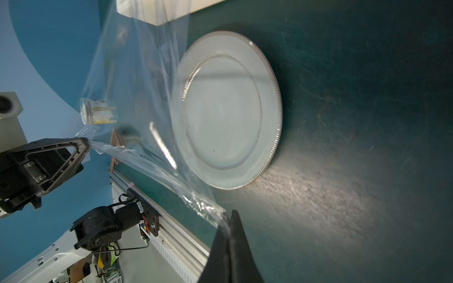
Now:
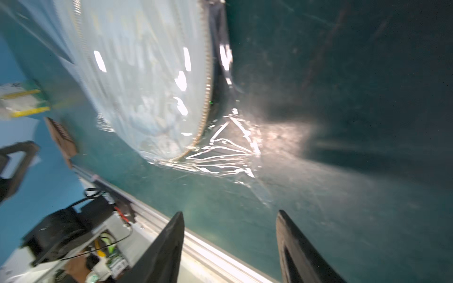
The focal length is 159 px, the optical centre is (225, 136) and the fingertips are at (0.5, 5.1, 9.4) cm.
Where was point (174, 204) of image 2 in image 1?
[205, 225]
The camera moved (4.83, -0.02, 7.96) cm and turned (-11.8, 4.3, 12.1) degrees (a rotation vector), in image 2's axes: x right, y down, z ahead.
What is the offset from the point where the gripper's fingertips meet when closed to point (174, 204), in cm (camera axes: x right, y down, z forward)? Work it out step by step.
In image 1: (205, 225)
Lens distortion: small
Corrected for the turn = (205, 225) rotated by (11.8, -4.3, -12.1) degrees = (209, 190)
Shift in x = 209 − 174 = 35 px
Pixels from centre = 209 − 225 = -16 px
Depth = (focal length × move right − pixels from centre × move ahead) ÷ shift = (159 × 4.83 − (-16) × 7.96) ÷ 35 = (767.97 − (-127.36)) ÷ 35 = 895.33 ÷ 35 = 25.6 cm
Right of the camera ≈ -8.3 cm
Down from the camera ≈ 10.2 cm
From the fingertips = (right, down, depth) − fingertips = (-8.3, 10.2, 25.6) − (0.5, 5.1, 9.4) = (-8.8, 5.1, 16.2) cm
If I closed now, would that point be between the fingertips? no
